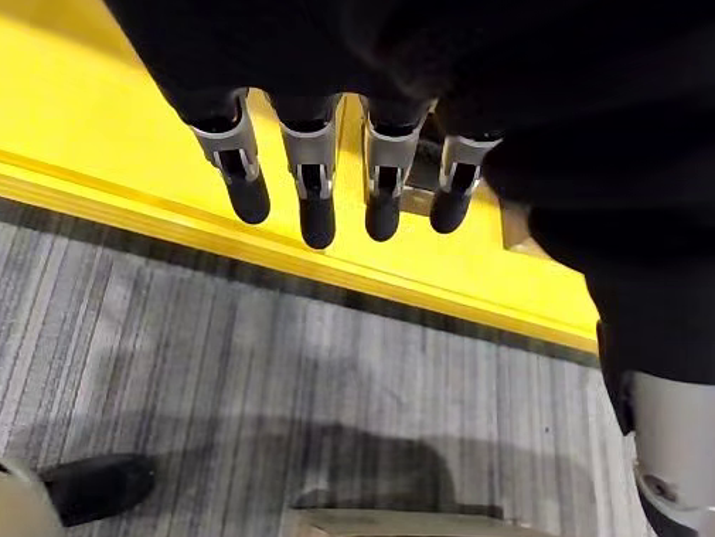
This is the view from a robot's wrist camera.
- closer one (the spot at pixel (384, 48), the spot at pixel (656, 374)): the spot at pixel (384, 48)
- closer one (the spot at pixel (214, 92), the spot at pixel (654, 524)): the spot at pixel (214, 92)
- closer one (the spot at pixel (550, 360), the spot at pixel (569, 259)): the spot at pixel (569, 259)
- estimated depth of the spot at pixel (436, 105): 0.071 m
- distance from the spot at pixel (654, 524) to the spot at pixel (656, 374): 0.141 m
